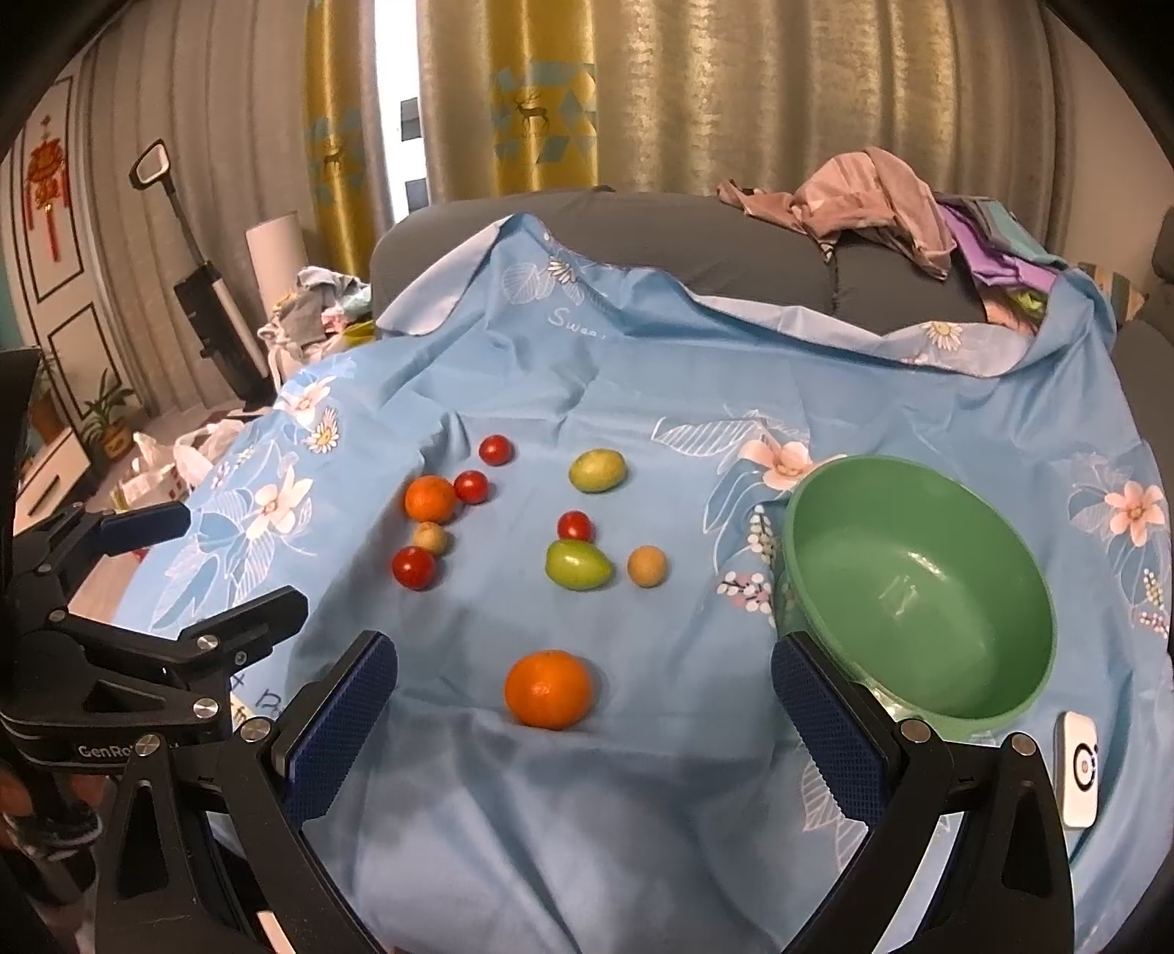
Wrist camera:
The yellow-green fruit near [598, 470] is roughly 4.7 cm across.
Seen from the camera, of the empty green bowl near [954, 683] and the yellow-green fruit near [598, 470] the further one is the yellow-green fruit.
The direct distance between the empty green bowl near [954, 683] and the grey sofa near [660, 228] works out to 64.1 cm.
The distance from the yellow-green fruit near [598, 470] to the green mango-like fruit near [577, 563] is 9.5 cm.
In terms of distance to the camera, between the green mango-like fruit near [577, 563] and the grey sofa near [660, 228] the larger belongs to the grey sofa.
